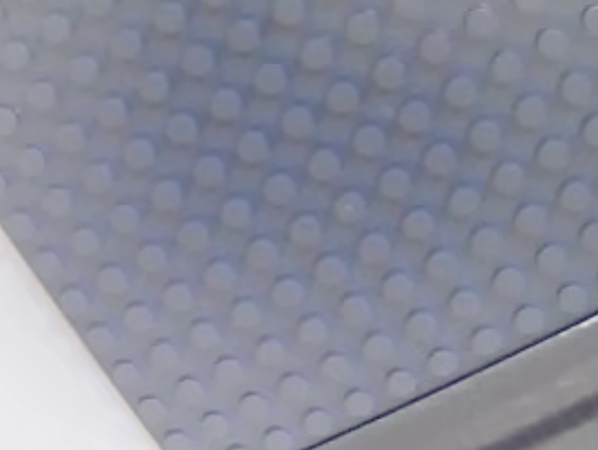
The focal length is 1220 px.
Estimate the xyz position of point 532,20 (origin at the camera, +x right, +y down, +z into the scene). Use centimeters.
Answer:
(3.6, -3.1, 18.1)

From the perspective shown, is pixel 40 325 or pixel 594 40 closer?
pixel 594 40

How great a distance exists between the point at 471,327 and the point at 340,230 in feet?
0.092

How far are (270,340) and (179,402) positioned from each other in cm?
2.1

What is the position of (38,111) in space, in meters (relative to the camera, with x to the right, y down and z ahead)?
(-0.042, -0.018, 0.191)

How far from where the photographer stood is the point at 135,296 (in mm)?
203

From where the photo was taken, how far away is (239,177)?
19.4cm

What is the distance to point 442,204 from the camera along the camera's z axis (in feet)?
0.635

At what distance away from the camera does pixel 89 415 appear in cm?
21.5

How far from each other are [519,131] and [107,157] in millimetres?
66

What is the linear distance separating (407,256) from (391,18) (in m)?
0.040

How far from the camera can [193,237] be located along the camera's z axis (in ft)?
0.646

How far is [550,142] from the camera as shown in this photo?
0.614 ft

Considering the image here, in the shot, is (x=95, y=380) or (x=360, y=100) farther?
(x=95, y=380)

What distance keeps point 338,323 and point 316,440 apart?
0.078ft

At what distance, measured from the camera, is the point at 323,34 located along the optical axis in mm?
184

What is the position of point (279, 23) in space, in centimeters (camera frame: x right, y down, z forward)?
(-0.3, -3.1, 18.3)

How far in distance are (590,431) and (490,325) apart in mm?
29

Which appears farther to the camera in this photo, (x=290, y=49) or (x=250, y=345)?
(x=250, y=345)

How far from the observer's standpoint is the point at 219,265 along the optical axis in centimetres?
19.9

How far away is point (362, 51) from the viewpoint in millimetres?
184
